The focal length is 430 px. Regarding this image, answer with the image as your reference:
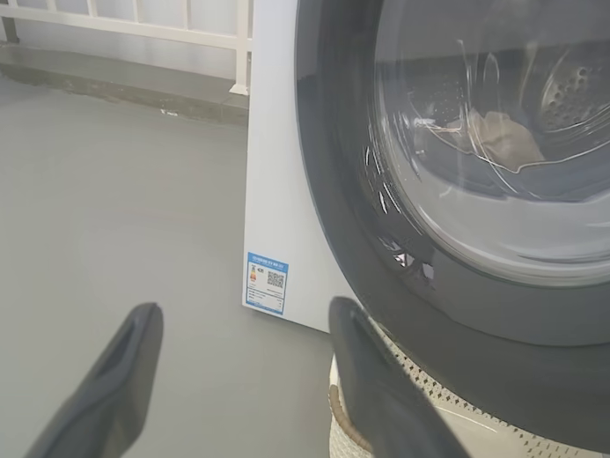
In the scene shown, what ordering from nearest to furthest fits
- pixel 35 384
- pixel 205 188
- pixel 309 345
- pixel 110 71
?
pixel 35 384 → pixel 309 345 → pixel 205 188 → pixel 110 71

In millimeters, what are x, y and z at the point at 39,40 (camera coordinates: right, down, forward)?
(-990, -708, 1538)

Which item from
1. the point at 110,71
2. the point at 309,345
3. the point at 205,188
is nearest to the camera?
the point at 309,345

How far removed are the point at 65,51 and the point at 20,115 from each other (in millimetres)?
424

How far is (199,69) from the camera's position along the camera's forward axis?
1.469 m

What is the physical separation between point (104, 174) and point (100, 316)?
1.631 ft

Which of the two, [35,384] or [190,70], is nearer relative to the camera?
[35,384]

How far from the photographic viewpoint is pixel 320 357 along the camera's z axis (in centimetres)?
68.2

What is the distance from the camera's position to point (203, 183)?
108.1 centimetres

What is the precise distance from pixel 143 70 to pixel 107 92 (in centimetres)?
15.7

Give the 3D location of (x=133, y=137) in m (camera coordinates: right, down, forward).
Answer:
(-0.501, -0.268, 1.231)

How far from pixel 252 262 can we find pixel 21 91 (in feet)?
4.181

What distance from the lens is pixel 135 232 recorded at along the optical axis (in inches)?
34.18

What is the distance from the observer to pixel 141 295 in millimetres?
722

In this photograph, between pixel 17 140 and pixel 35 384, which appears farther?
pixel 17 140

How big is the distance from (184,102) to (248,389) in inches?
40.34

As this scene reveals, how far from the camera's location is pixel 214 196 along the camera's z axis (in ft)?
3.402

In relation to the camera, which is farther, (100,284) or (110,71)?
(110,71)

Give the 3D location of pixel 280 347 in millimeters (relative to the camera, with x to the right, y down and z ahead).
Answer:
(-39, 193, 682)

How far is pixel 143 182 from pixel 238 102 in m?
0.433

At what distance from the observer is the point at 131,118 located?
133.9 centimetres

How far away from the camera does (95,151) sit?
1.134 metres

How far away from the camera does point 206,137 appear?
129.4cm
